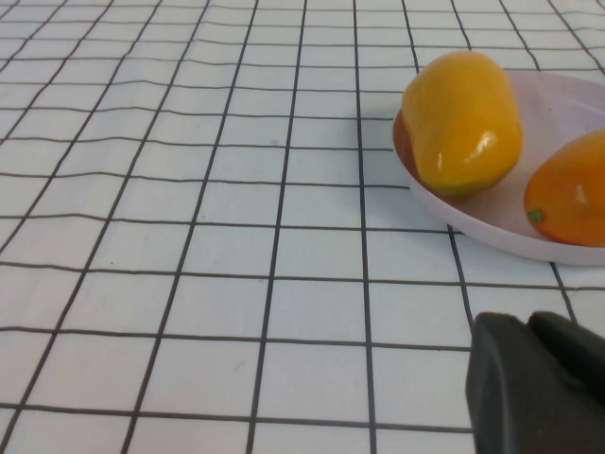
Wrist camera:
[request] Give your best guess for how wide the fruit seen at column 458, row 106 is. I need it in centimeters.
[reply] 5.6 cm
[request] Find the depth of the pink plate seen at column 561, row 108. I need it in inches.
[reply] 15.0 in
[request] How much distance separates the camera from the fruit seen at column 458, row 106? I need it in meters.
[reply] 0.296 m
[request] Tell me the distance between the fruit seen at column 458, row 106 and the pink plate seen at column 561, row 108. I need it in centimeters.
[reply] 12.8 cm
